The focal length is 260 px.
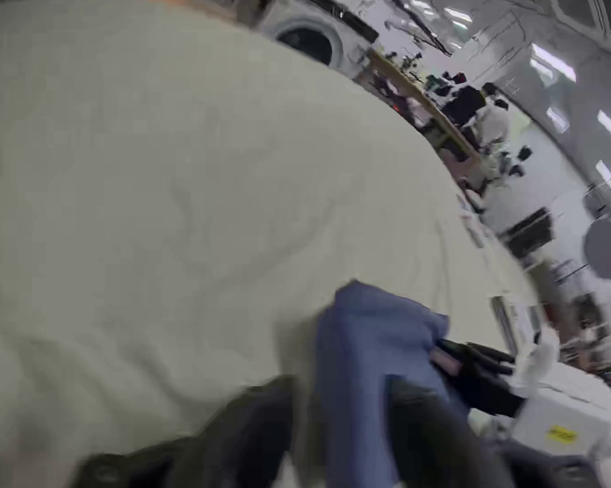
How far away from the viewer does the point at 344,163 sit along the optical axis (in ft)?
1.278

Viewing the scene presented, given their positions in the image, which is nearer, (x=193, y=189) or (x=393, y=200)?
(x=193, y=189)

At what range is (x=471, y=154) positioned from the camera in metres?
1.929

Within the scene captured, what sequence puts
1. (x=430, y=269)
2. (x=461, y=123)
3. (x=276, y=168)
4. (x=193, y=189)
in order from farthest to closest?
1. (x=461, y=123)
2. (x=430, y=269)
3. (x=276, y=168)
4. (x=193, y=189)

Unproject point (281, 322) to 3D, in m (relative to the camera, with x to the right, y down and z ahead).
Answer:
(-0.018, 0.058, 0.185)

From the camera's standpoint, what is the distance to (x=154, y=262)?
15.1cm

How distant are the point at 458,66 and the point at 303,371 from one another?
7.298 m

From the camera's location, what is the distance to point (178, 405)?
0.113 meters

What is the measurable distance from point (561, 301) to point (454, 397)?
3.535 m

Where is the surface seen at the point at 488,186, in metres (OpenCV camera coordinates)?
(2.874, -0.990, 3.340)

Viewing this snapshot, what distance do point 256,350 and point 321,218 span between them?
16.2 centimetres

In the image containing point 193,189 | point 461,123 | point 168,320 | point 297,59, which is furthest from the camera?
point 461,123

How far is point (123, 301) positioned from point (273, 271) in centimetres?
11.5

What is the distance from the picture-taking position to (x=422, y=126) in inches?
141.83

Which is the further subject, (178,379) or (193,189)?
(193,189)

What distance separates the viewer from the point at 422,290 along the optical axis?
329mm

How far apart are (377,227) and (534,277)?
3.589 m

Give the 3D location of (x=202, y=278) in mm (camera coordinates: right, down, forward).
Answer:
(-71, 23, 168)

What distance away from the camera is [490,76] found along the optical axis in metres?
4.492

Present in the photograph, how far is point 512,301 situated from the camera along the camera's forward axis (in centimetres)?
59.5

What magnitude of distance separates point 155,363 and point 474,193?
4394mm

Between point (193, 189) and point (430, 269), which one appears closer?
point (193, 189)

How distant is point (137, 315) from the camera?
12.8 centimetres
